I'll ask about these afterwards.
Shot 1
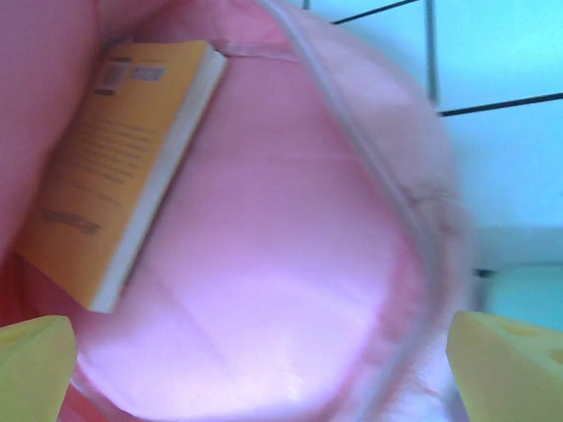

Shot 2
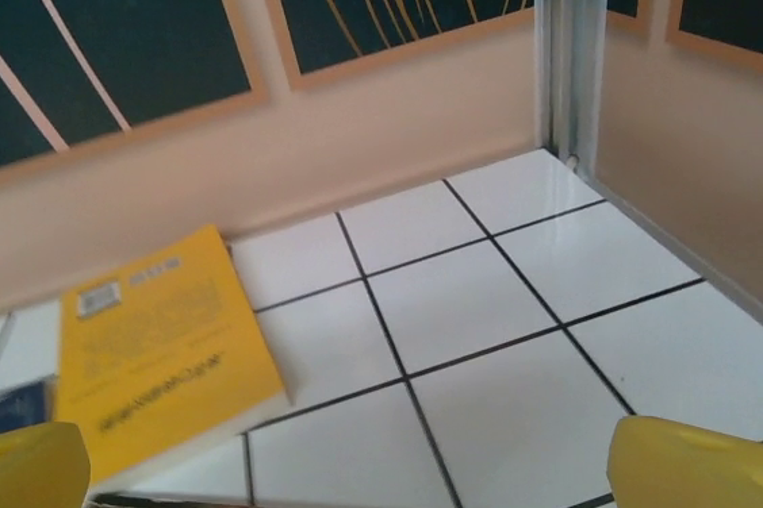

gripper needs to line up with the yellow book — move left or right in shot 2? left
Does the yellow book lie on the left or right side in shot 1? left
